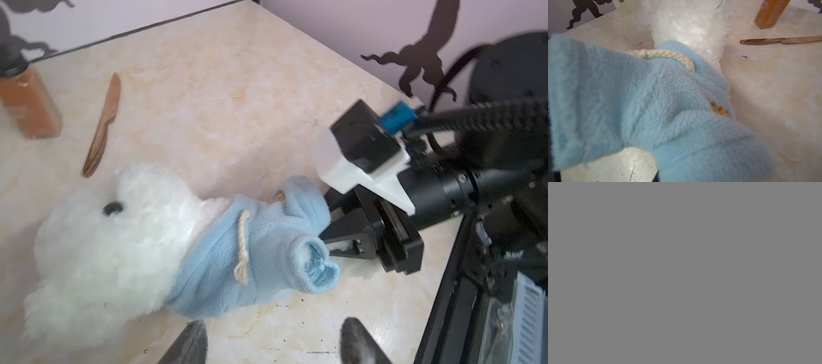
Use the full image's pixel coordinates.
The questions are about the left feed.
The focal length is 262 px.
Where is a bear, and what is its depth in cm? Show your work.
Location: (103, 247)
Edges: (37, 271), (328, 208)
Span in the image = sqrt((328 - 37)^2 + (271 - 208)^2) = 298 px
Real span: about 21.6 cm
Distance = focal length * real span / span in the image = 262 * 21.6 / 298 = 19.0 cm
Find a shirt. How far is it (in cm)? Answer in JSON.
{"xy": [258, 247], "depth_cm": 18.7}
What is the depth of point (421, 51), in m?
0.615
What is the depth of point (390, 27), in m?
0.630
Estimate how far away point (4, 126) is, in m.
0.368
